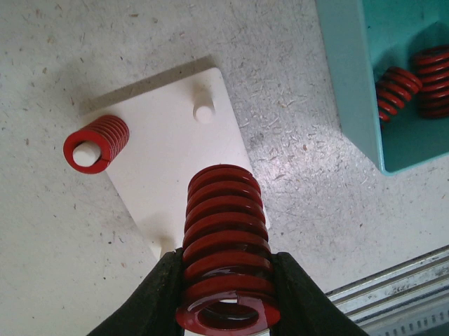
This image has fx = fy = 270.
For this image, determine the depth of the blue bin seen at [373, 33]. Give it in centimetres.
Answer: Its depth is about 21.9cm.
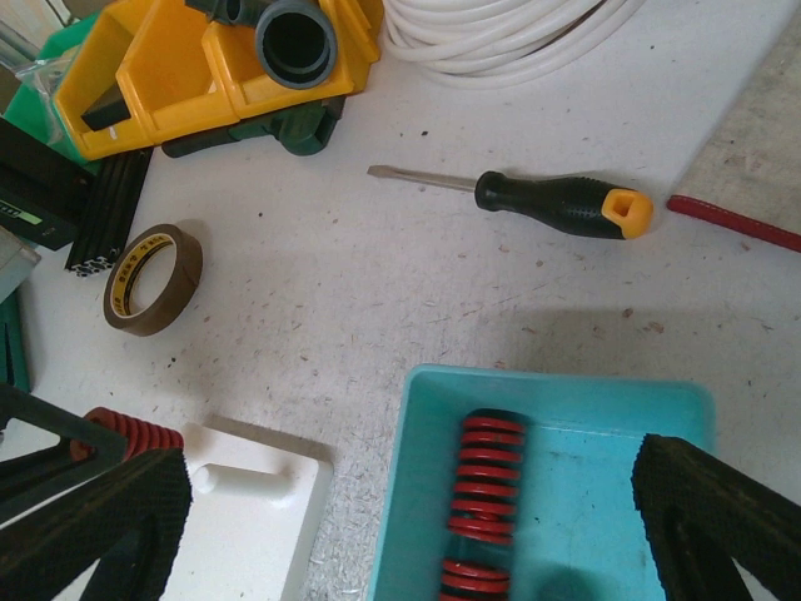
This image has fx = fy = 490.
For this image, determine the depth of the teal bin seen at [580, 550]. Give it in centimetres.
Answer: Its depth is about 20.9cm.
